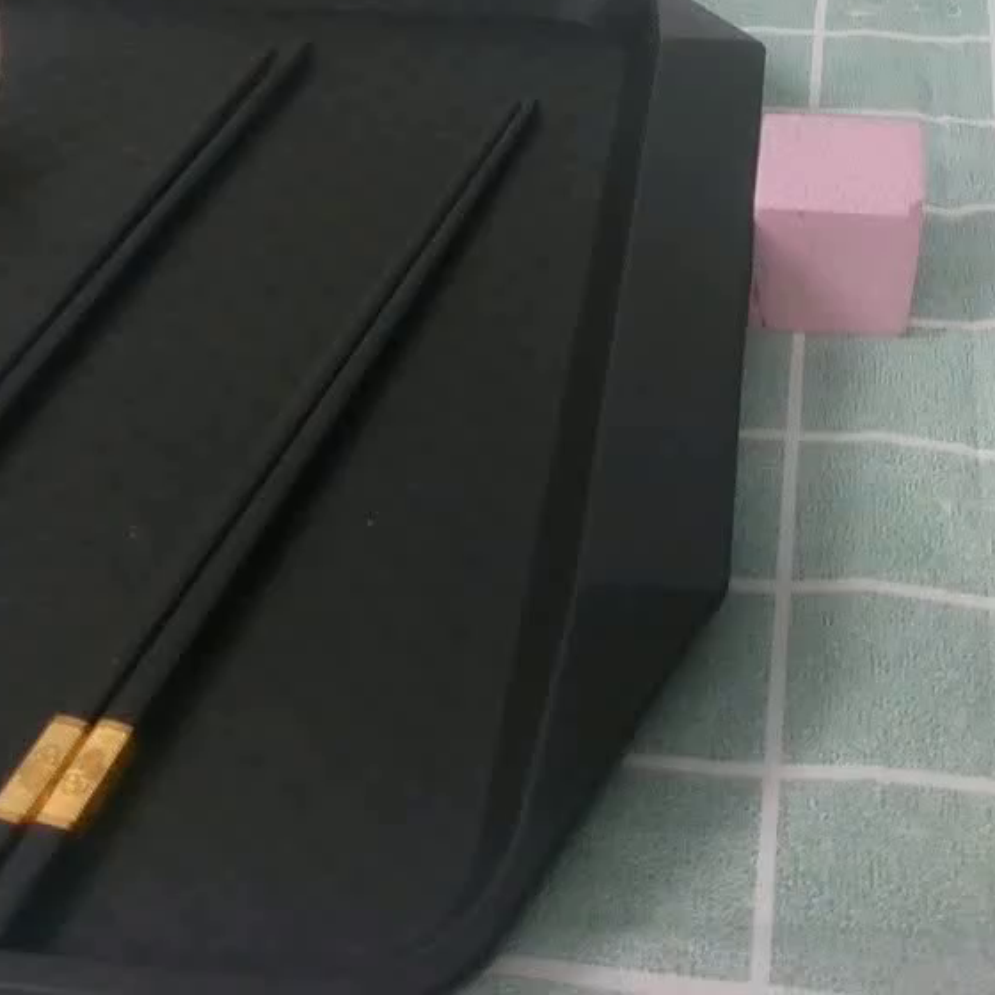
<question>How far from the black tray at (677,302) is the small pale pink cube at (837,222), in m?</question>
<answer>Around 0.041 meters, point to point.</answer>
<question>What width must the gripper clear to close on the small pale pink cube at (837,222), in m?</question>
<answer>Around 0.033 meters across.</answer>
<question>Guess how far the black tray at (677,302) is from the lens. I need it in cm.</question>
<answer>Its depth is about 30.6 centimeters.</answer>
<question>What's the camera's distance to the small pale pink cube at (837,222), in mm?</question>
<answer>324 millimeters or so.</answer>
